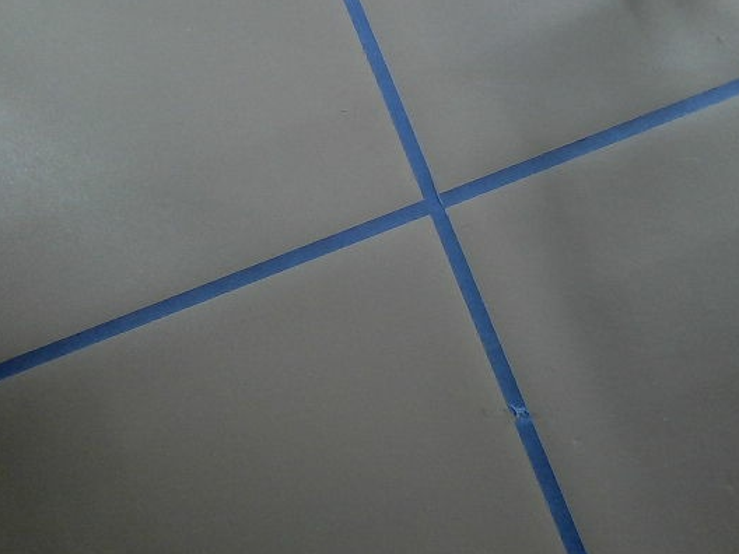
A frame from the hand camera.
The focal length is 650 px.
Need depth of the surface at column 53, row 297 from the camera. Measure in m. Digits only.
0.407
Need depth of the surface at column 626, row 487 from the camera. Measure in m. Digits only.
0.359
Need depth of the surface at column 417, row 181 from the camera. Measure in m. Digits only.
0.396
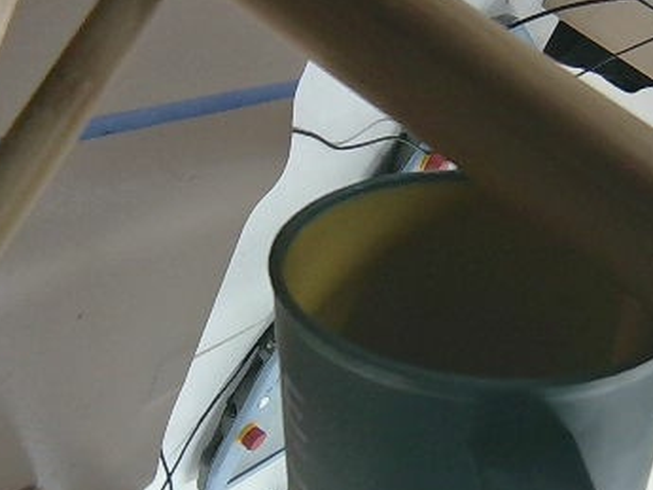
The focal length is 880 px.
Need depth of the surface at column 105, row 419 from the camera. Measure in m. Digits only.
0.553
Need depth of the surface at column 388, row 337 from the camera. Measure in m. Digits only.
0.178
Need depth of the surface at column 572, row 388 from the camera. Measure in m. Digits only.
0.127
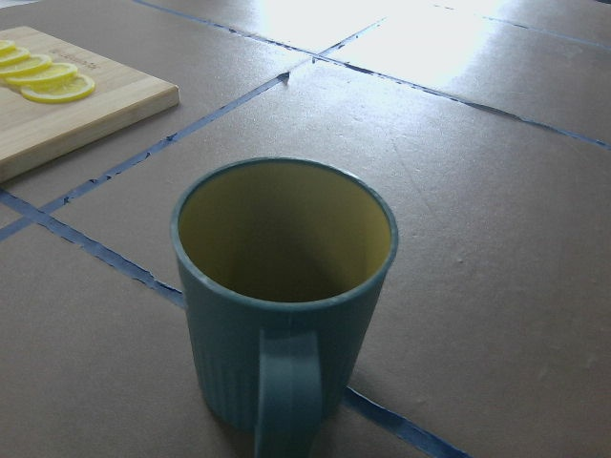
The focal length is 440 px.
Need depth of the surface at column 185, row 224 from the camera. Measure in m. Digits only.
0.167
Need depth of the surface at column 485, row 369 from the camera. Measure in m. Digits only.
0.234
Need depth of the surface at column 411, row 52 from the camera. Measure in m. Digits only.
0.615
